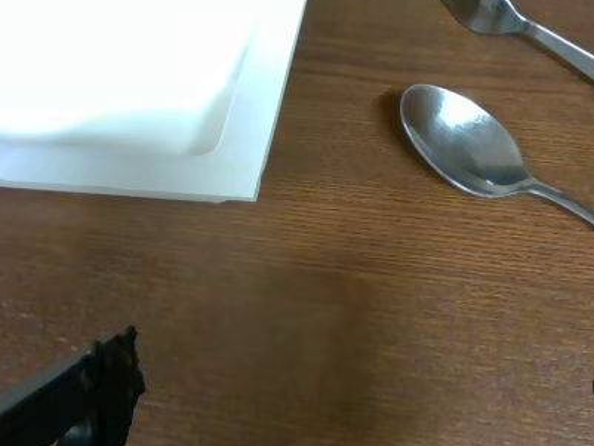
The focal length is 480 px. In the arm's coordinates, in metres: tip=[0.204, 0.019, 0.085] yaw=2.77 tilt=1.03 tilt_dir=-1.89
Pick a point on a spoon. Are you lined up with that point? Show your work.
Spoon: pixel (488, 154)
Going straight down, the gripper lands at: (381, 425)
Gap right in the picture ≈ 0.050 m
Gap up in the picture ≈ 0.109 m
Picture right, in the arm's axes = (cos(yaw), sin(yaw)) = (cos(2.77), sin(2.77)) = (-0.932, 0.363)
Picture up, in the arm's axes = (-sin(yaw), cos(yaw)) = (-0.363, -0.932)
Move = gap right × picture right + gap up × picture up = 0.050 × (-0.932, 0.363) + 0.109 × (-0.363, -0.932) = (-0.086, -0.083) m
New position = tip + move = (0.204, 0.019) + (-0.086, -0.083) = (0.118, -0.064) m
Length of the move = √((-0.086)² + (-0.083)²) = 0.120 m
Lined up (within 0.02 m)? 0.120 ≥ 0.02, so no
